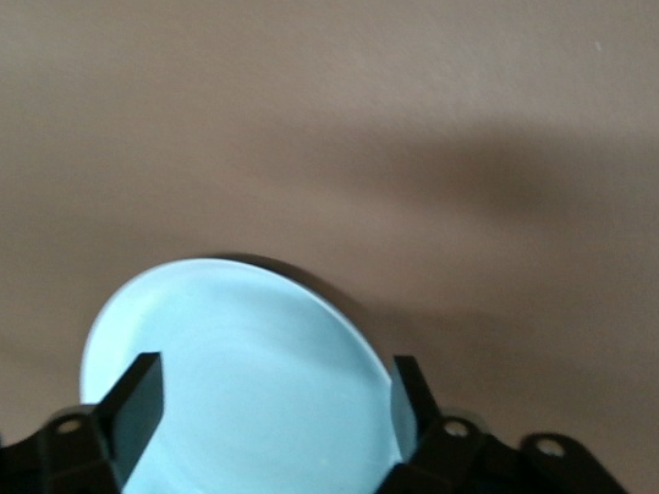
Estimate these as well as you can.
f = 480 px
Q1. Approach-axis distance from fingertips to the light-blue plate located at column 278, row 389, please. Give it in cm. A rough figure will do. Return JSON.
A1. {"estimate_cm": 8}

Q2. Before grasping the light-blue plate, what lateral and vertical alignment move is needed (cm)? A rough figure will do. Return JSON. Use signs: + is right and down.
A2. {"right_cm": -1, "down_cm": 5}

